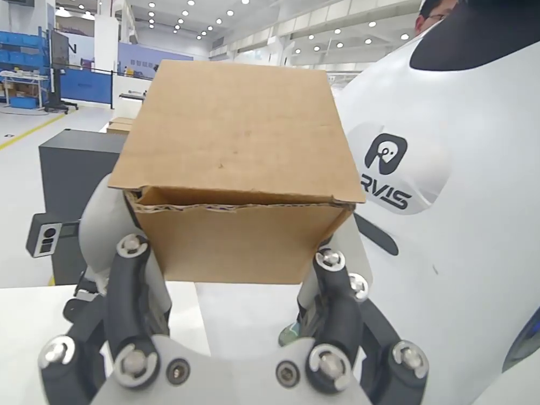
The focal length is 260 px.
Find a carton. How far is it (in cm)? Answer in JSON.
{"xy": [236, 158], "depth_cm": 8.8}
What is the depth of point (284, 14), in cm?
756.4
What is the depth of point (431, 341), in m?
0.204
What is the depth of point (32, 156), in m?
3.189
